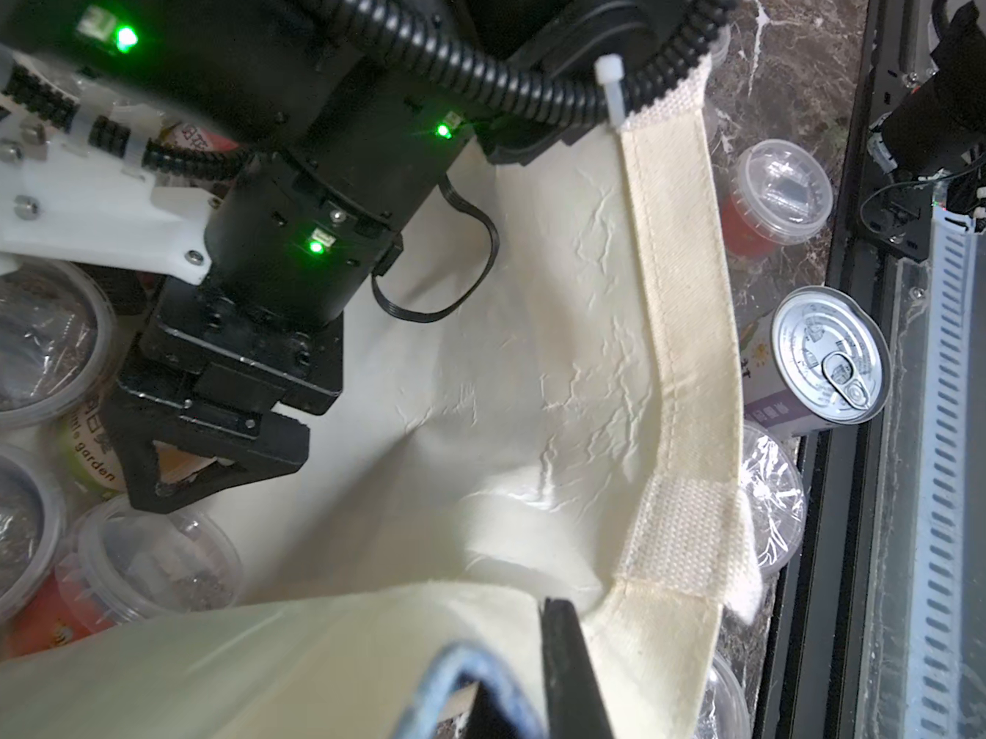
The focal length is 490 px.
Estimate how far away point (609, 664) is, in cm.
12.5
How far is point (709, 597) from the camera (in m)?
0.136
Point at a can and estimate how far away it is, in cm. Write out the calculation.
Location: (813, 350)
Endpoints: (799, 288), (824, 428)
Apparent span = √((824 - 799)² + (428 - 288)²) = 142 px
Physical span ≈ 7.4 cm
Distance from the camera = focal length · physical span / apparent span = 490 · 7.4 / 142 = 25.5 cm
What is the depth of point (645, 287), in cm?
18.3
